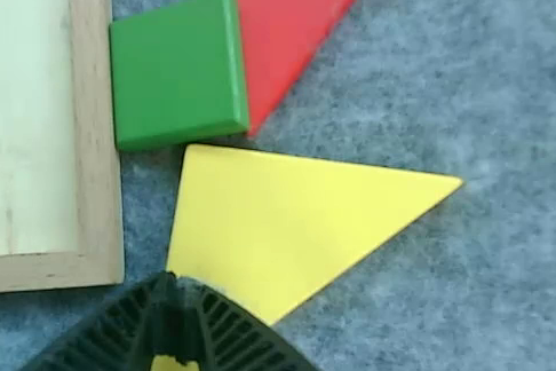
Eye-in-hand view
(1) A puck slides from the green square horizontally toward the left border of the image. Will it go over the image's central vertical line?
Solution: No.
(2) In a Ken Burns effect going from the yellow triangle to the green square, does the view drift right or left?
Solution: Left.
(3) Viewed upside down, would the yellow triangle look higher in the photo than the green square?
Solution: Yes.
